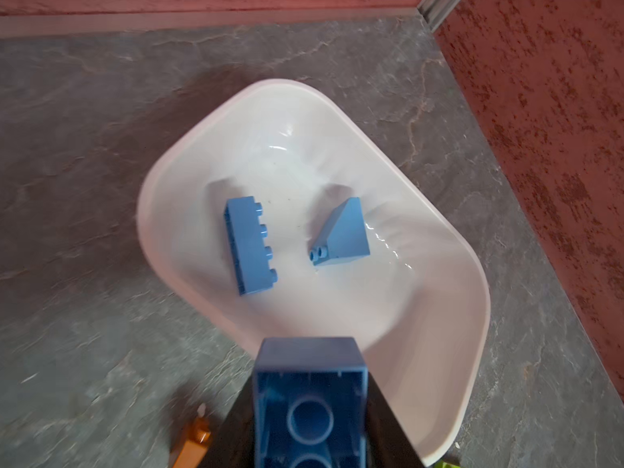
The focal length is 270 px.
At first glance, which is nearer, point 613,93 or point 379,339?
point 379,339

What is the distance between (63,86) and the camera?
0.20 m

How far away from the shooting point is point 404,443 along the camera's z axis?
6.5 cm

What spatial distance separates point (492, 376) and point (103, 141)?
413 mm

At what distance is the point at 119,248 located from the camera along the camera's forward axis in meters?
0.18

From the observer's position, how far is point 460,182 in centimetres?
34.5

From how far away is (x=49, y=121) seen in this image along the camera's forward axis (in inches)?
7.37

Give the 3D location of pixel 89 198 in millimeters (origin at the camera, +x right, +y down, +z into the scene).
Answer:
(-154, -23, 186)

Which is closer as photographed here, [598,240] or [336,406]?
[336,406]

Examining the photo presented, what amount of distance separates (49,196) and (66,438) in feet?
0.46

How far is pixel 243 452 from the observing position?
66 mm

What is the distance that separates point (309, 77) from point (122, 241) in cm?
23.1

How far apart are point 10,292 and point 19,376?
4.6cm

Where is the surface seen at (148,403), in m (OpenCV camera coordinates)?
(-0.105, 0.102, 0.172)

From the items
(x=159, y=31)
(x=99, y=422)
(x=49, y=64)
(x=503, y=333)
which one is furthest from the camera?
(x=503, y=333)

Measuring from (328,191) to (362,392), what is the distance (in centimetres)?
19.9

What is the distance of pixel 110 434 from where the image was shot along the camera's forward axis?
0.16m

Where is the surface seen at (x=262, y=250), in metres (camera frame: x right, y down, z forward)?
(-0.035, 0.011, 0.187)

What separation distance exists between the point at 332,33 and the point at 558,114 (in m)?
0.33

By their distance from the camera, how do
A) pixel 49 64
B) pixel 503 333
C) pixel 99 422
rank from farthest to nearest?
pixel 503 333 > pixel 49 64 > pixel 99 422

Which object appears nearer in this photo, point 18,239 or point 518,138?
point 18,239

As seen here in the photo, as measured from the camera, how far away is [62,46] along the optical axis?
0.20 meters

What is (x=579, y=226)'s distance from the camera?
1.320 feet
